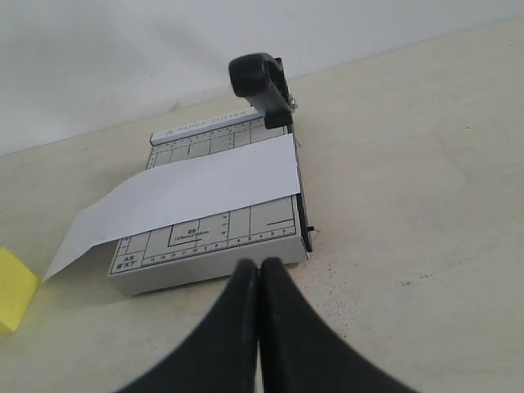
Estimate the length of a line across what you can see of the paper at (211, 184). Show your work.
Real span ≈ 25.8 cm
Opposite edges: (66, 235), (295, 156)
Span in the image = √((295 - 66)² + (235 - 156)²) = 242 px
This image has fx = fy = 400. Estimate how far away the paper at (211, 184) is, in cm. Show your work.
Depth = focal length × real span / span in the image = 400 × 25.8 / 242 = 42.6 cm
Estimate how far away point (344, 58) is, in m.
0.603
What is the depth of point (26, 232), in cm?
51.6
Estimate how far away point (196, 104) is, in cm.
64.9
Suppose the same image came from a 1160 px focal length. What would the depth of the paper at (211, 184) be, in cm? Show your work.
Depth = focal length × real span / span in the image = 1160 × 25.8 / 242 = 123.7 cm
